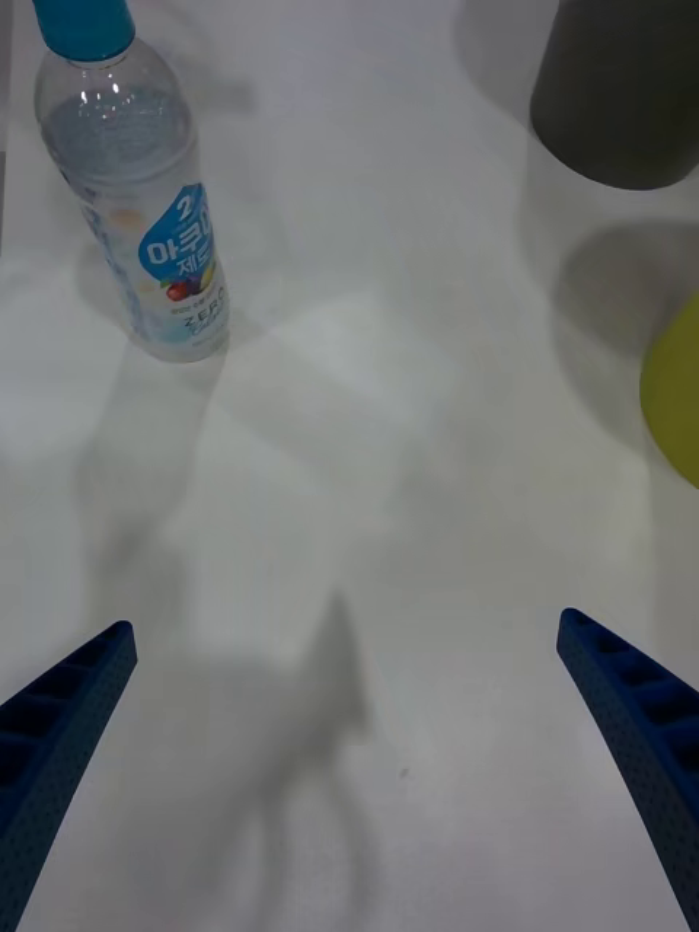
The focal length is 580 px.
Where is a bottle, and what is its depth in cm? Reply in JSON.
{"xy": [112, 118], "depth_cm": 21.7}
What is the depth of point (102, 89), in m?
0.21
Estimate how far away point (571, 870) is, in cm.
29.0
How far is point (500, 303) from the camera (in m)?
0.42
